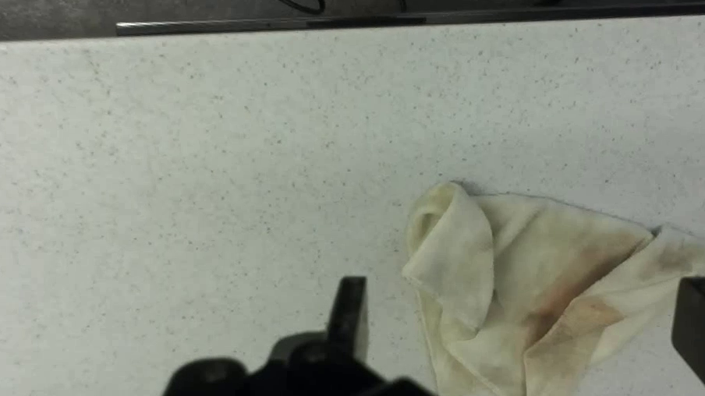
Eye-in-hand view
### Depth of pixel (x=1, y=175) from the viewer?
398 millimetres

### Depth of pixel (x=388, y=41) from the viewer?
374 millimetres

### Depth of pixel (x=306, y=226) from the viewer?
412 millimetres

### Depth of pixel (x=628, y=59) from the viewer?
379 millimetres

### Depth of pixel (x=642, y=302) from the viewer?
399 millimetres

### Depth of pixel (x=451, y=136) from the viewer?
394 millimetres

